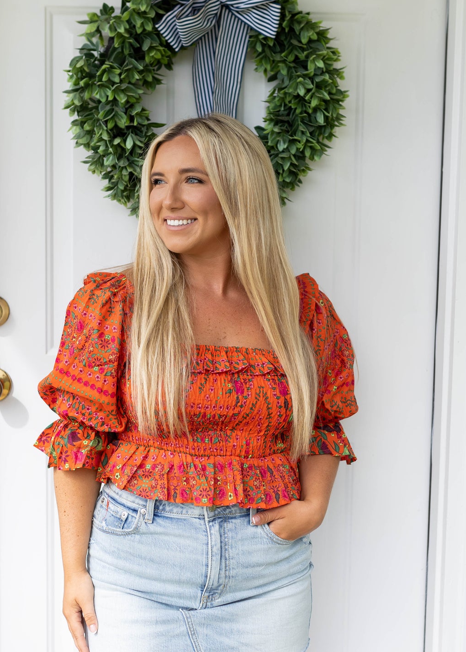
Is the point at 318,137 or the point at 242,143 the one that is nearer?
the point at 242,143

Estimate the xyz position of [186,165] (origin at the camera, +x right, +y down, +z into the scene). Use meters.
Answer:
(-0.08, -0.29, 1.29)

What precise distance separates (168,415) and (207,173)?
0.44 meters

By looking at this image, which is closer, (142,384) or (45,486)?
(142,384)

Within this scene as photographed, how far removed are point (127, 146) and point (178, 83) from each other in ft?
0.73

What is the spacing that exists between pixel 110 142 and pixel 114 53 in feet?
0.62

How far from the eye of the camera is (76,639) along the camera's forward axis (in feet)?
4.13

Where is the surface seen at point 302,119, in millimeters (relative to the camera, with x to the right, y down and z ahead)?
(151, -450, 1566)

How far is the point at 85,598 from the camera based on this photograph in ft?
4.10

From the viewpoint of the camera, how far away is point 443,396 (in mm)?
1661

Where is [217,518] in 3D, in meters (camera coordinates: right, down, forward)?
(-0.03, 0.34, 1.24)

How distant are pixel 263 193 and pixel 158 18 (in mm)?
511

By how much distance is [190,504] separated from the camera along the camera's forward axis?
4.03 feet

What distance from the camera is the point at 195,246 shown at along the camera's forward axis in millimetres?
1298

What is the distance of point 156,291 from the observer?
1278mm

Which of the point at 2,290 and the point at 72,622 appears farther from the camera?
the point at 2,290

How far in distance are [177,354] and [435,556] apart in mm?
891

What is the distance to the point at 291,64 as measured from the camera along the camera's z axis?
61.6 inches

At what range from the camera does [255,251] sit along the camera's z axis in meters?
1.32

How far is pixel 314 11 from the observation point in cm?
164

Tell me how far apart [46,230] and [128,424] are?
56 centimetres
